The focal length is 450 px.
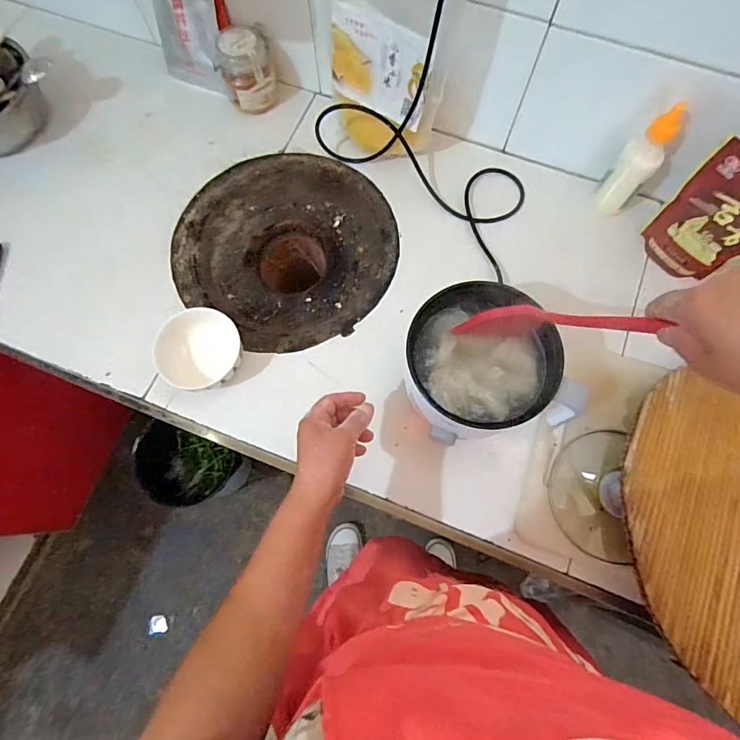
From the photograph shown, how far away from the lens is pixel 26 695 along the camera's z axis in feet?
3.952

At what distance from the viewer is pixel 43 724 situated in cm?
120.0

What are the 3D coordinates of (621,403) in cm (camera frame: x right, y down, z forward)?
(33.2, 4.4, 59.0)

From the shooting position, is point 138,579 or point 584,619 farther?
point 138,579

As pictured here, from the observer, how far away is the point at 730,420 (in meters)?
0.545

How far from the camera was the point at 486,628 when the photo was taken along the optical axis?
1.156 feet

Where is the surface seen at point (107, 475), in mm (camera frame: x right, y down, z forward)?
(-764, 306, 1300)

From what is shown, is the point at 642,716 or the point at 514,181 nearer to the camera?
the point at 642,716

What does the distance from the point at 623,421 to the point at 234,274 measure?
2.029 feet

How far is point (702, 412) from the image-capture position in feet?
1.794

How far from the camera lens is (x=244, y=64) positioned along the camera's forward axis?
2.279 feet

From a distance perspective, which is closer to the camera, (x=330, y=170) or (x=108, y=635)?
(x=330, y=170)

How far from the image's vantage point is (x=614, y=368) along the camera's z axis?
58.5cm

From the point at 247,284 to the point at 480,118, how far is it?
18.36 inches

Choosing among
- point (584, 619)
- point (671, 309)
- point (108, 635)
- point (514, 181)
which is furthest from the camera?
point (108, 635)

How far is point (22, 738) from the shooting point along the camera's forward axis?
1180 millimetres

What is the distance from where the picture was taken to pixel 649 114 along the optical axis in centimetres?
63.7

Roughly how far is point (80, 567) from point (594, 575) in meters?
1.343

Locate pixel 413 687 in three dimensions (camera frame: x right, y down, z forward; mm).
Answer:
(23, 167, 235)

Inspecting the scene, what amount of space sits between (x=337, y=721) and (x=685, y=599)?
1.456 ft

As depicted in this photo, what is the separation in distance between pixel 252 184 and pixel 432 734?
2.527ft

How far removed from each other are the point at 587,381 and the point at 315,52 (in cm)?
65.4

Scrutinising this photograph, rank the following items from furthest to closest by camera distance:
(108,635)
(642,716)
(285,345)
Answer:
1. (108,635)
2. (285,345)
3. (642,716)
